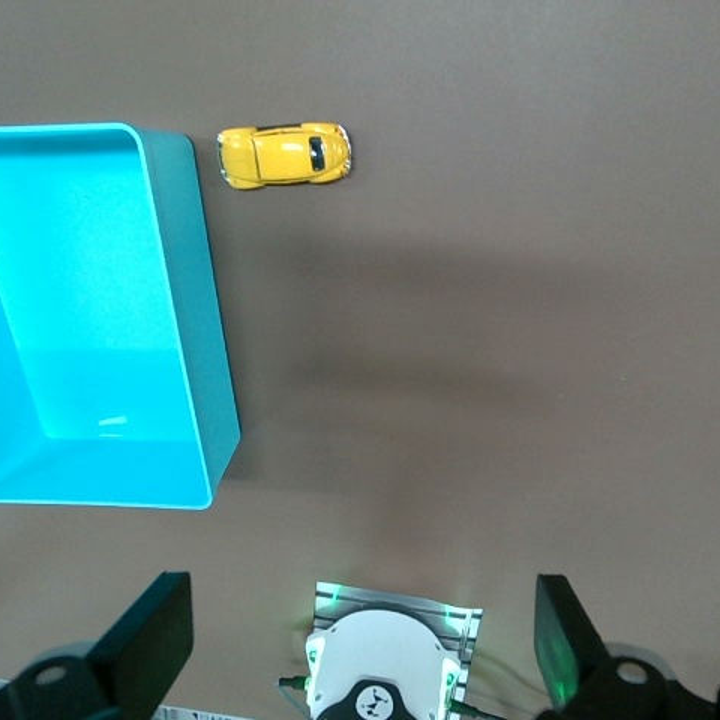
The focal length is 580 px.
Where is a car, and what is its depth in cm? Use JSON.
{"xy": [311, 150], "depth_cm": 46.0}
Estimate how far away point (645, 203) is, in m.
0.47
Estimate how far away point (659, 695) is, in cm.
9.8
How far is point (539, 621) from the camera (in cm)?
14.6
